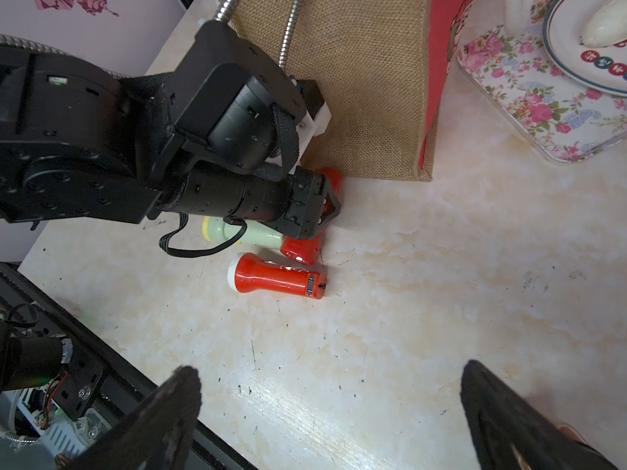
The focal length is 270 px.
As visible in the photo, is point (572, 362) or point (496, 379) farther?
point (572, 362)

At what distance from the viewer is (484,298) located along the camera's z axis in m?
0.28

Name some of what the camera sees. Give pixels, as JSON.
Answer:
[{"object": "pale green flashlight", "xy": [247, 235]}]

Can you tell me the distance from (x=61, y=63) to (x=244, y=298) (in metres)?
0.28

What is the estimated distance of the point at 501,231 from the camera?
11.41 inches

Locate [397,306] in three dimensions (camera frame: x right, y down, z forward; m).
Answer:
(0.097, 0.076, 0.303)

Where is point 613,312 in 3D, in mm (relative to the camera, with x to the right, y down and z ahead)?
(282, 67, 237)

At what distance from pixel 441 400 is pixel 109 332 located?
469 mm

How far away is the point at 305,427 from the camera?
297 millimetres

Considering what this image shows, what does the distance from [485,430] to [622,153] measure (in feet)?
1.22

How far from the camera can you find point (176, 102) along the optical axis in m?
0.16

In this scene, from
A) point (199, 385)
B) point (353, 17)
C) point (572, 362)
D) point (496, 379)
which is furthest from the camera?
point (572, 362)

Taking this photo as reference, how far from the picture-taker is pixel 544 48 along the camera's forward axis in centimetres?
33.3

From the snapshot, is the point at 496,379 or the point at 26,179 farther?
the point at 26,179

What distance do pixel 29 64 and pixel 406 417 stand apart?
1.223ft

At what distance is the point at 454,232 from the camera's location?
307 millimetres

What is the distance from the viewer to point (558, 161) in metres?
0.29

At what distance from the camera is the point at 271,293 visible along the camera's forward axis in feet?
1.19
